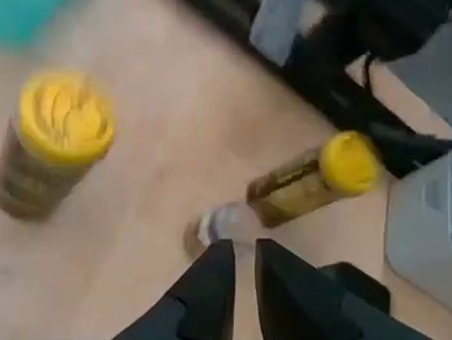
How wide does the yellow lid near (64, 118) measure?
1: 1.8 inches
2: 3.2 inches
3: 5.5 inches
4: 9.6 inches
1: 1.8 inches
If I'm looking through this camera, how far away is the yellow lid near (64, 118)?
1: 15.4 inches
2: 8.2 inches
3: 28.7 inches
2: 8.2 inches
